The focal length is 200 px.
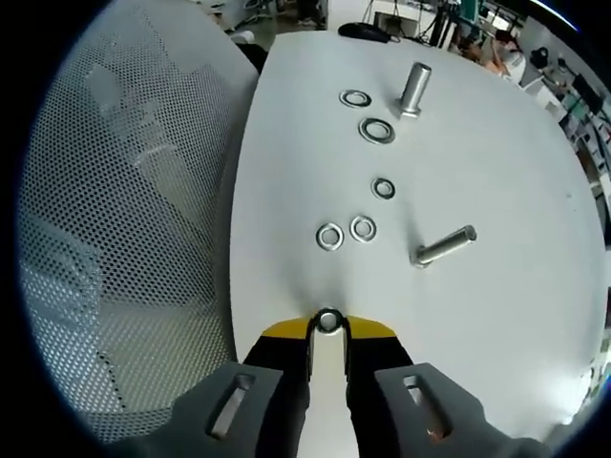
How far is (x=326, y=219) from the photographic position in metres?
0.148

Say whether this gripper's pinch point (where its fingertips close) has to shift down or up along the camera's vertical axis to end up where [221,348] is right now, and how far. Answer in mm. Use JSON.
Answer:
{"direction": "down", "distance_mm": 46}

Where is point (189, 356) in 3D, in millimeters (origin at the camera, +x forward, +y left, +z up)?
(112, 105, -103)

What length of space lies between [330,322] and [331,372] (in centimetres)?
3.9

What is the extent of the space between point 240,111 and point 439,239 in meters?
0.273

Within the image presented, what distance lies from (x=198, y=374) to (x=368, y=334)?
0.146 metres

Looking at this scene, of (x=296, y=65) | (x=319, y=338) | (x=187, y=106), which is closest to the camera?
(x=319, y=338)

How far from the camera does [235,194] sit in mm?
157

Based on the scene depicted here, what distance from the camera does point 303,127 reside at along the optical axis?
178 mm

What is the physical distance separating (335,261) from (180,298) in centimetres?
12.4

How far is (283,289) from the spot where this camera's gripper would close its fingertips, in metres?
0.039

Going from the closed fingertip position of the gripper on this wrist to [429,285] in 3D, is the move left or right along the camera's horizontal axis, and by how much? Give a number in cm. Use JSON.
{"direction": "right", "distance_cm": 7.0}

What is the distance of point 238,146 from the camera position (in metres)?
0.212

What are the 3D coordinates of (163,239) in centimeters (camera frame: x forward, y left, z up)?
(12.3, 12.2, -0.9)

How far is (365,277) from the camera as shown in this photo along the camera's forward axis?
0.441 ft

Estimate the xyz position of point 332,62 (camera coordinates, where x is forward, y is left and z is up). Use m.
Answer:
(0.227, -0.019, 0.249)

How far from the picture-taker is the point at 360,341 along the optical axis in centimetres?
8.0

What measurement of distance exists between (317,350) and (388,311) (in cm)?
5.5

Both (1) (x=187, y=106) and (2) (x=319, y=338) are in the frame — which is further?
(1) (x=187, y=106)

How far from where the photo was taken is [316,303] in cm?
12.9

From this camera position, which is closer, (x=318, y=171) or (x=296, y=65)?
(x=318, y=171)

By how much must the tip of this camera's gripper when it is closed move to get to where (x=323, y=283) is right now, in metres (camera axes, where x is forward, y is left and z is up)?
(0.006, 0.009, 0.018)

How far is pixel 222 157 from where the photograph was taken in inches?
7.78

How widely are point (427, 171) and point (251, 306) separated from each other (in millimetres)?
184

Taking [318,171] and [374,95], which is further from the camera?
[374,95]

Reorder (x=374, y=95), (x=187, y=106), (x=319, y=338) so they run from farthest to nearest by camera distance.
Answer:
(x=374, y=95)
(x=187, y=106)
(x=319, y=338)

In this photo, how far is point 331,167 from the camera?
162mm
